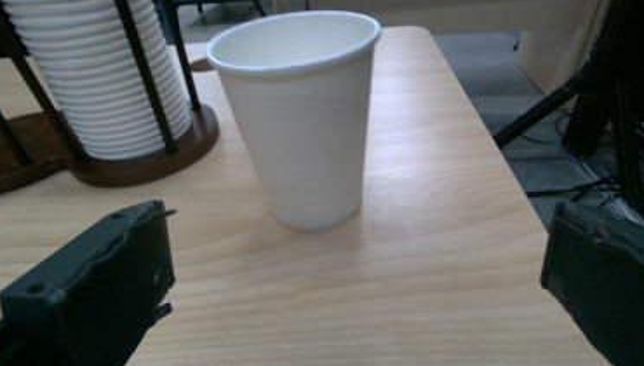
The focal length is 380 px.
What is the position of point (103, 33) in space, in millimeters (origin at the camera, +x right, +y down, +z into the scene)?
(-119, -81, 207)

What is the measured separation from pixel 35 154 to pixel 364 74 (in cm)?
24.8

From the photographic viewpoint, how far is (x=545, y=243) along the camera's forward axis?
6.98 inches

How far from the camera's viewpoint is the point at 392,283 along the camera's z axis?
6.56 inches

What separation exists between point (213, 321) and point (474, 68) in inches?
85.50

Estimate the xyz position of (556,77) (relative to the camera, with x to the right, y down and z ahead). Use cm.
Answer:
(101.4, -45.6, 163.2)

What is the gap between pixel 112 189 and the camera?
24.4 cm

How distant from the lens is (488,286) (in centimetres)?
16.0

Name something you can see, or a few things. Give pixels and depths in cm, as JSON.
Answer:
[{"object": "single white paper cup", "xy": [298, 114], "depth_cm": 14.8}]

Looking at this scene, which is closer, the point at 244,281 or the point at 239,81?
the point at 239,81

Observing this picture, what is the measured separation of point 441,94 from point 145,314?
28.9 centimetres

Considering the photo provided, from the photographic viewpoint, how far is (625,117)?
1.12 m

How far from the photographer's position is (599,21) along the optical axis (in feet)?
4.58

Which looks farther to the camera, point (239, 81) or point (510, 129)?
point (510, 129)

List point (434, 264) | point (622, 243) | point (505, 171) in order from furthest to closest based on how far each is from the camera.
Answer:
point (505, 171) > point (434, 264) > point (622, 243)

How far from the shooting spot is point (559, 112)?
1.55 meters

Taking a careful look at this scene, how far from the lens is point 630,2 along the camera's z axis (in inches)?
39.89

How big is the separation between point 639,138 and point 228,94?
142.9 centimetres
